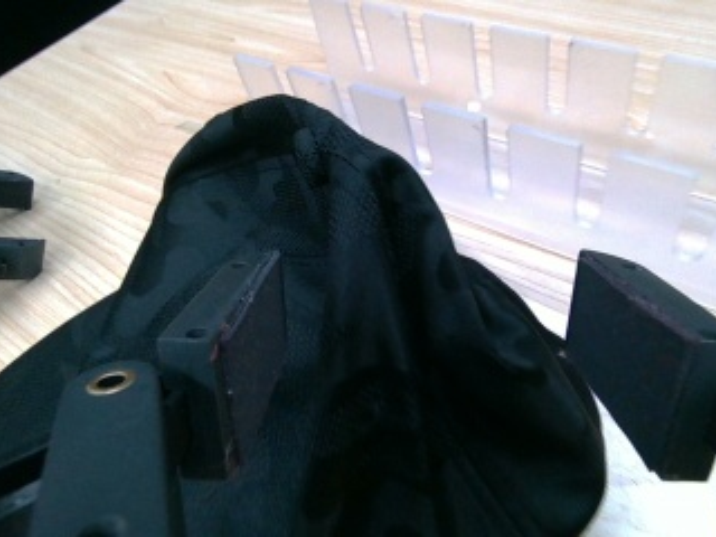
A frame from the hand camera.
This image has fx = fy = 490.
Depth check: is the surface at (464,146) in front of the surface at (92,462) from the camera's point of view? Answer: No
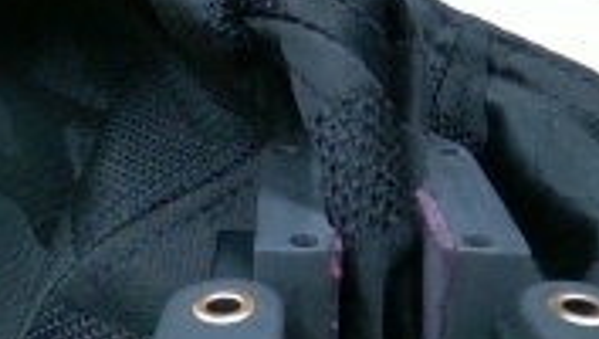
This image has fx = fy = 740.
Depth check: is the surface at (231,300) in front of the surface at (590,154) from the camera's point of view? Answer: Yes
